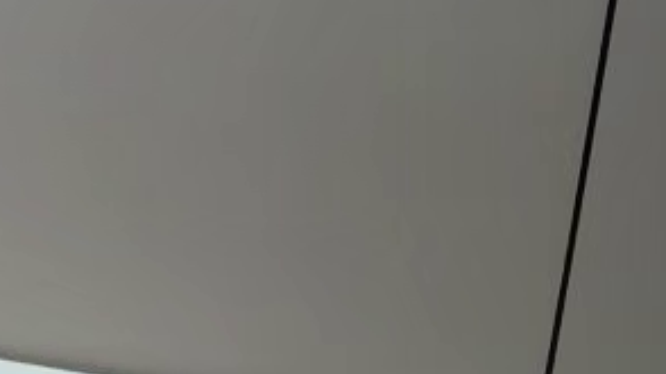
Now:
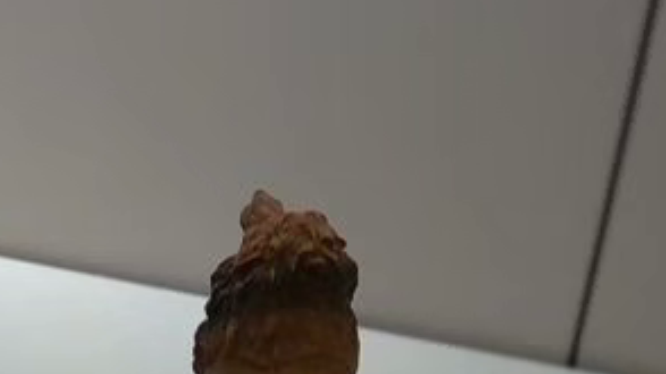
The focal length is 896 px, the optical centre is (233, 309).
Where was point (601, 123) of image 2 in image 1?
[549, 225]
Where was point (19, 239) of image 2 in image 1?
[7, 341]
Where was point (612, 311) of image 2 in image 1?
out of view
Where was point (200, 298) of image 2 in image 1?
out of view
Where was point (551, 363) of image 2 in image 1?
out of view
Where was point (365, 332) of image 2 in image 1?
out of view
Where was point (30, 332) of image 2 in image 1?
out of view
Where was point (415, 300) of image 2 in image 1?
out of view
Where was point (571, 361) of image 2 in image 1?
out of view
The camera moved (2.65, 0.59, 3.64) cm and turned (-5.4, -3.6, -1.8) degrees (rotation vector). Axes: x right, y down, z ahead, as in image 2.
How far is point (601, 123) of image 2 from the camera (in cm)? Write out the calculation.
Match in image 1: (549, 225)
Lens distortion: small
Without the rotation = (549, 225) rotated by (5.4, 3.6, 1.8) degrees = (622, 147)
Disparity in y = 147 - 123 = 24 px
Pixels from centre = 147 - 309 = -162 px
Depth = (focal length × move down - pixels from centre × move ahead) / disparity = (896 × 0.59 - (-162) × 3.64) / 24 = (528.64 - (-589.68)) / 24 = 1118.32 / 24 = 46.6 cm
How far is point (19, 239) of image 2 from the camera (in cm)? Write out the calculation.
Match in image 1: (7, 341)
Lens distortion: small
Without the rotation = (7, 341) rotated by (5.4, 3.6, 1.8) degrees = (66, 250)
Disparity in x = 66 - 19 = 47 px
Pixels from centre = 66 - 233 = -167 px
Depth = (focal length × move right - pixels from centre × move ahead) / disparity = (896 × 2.65 - (-167) × 3.64) / 47 = (2374.4 - (-607.88)) / 47 = 2982.28 / 47 = 63.5 cm
